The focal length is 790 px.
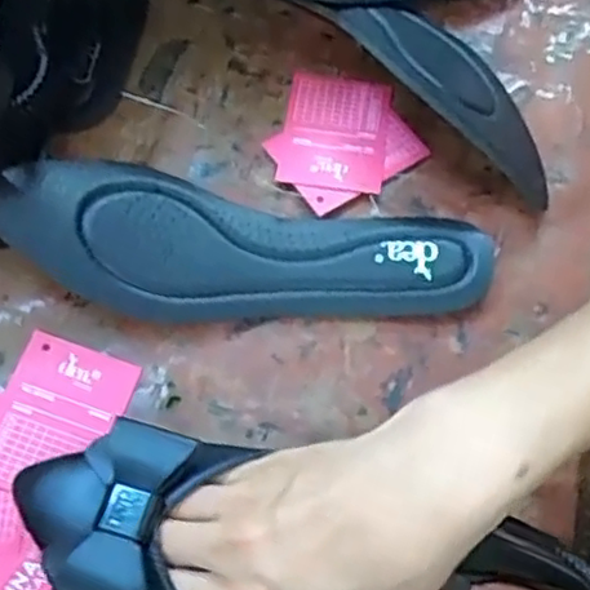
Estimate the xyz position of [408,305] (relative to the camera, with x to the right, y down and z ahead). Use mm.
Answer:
(56, 5, 390)

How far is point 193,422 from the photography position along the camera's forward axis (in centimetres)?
37.0

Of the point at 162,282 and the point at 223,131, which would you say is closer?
the point at 162,282

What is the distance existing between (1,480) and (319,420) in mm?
147

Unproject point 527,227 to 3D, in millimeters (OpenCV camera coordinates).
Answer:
(120, -35, 407)

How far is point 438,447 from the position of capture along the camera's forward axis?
27.1 cm

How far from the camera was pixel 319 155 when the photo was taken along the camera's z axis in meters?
0.424

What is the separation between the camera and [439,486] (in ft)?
0.880

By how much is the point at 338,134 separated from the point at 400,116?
1.48 inches

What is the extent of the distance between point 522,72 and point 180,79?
194mm

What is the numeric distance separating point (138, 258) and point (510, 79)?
0.761ft

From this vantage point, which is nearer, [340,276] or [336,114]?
[340,276]

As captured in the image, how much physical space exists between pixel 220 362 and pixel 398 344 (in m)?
0.088

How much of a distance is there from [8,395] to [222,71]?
214 mm

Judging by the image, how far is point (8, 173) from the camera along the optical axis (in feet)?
1.240

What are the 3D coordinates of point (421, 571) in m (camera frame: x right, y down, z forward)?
(0.043, 0.094, 0.267)

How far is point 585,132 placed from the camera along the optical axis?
0.428 meters

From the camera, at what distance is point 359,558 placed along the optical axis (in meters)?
0.274

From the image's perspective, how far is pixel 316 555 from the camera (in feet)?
0.917

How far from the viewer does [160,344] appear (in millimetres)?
387

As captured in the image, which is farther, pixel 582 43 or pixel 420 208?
pixel 582 43
